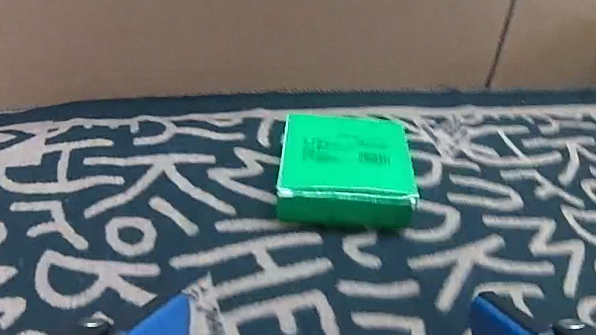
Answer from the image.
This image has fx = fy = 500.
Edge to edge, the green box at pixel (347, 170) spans 60 mm.
